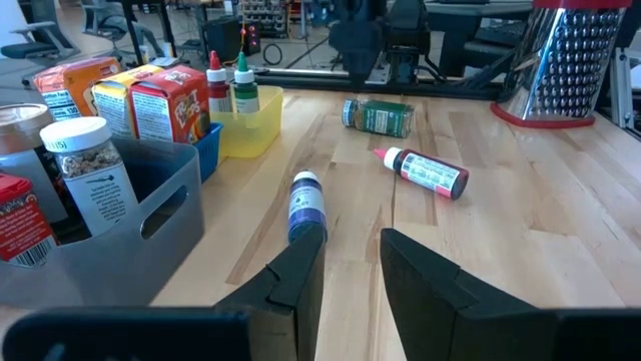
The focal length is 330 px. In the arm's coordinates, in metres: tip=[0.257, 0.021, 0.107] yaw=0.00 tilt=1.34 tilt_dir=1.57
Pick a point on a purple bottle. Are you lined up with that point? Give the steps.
Purple bottle: pixel (305, 207)
Spot straight below the gripper: below the image
Error right in the image ≈ -0.027 m
Error up in the image ≈ 0.153 m
Image right, in the arm's axes = (cos(yaw), sin(yaw)) = (cos(0.00), sin(0.00)) = (1.000, 0.000)
Image up, in the arm's axes = (-sin(yaw), cos(yaw)) = (0.000, 1.000)
Move = error right × image right + error up × image up = -0.027 × (1.000, 0.000) + 0.153 × (0.000, 1.000) = (-0.027, 0.153) m
New position = tip + move = (0.257, 0.021) + (-0.027, 0.153) = (0.230, 0.174) m
Distance to move = √((-0.027)² + 0.153²) = 0.155 m
Lined up (within 0.02 m)? 0.155 ≥ 0.02, so no
